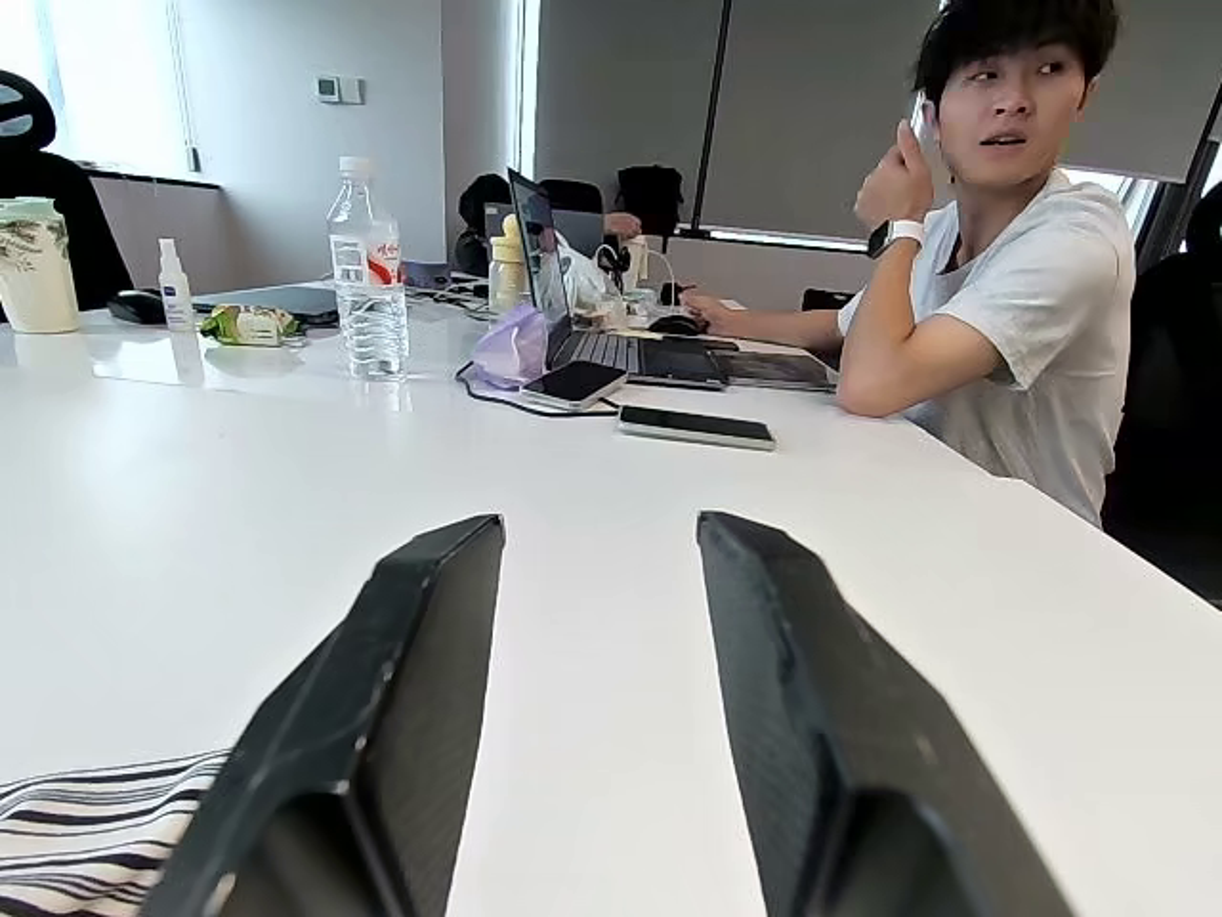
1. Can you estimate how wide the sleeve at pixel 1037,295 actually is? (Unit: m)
The sleeve at pixel 1037,295: about 0.12 m.
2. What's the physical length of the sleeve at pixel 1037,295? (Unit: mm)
Probably 175 mm.
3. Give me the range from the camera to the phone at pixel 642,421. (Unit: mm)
The camera is 585 mm from the phone at pixel 642,421.
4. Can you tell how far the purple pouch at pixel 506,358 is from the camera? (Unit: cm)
67 cm.
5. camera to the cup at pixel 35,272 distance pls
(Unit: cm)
Depth: 70 cm.
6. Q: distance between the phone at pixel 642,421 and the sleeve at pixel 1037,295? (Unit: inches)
That's roughly 18 in.
